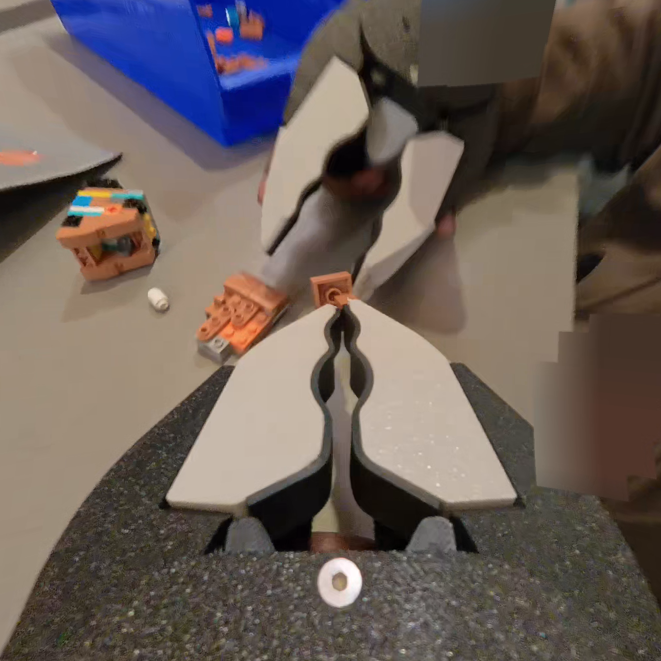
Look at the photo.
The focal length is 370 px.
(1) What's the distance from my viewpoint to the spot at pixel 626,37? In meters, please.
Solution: About 0.267 m
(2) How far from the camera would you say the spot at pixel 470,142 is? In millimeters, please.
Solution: About 176 mm
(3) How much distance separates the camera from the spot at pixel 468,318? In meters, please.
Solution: About 0.220 m
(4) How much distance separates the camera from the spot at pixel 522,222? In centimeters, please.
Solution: About 28.0 cm
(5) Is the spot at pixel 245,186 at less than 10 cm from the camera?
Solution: Nope
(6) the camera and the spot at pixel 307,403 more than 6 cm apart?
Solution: Yep
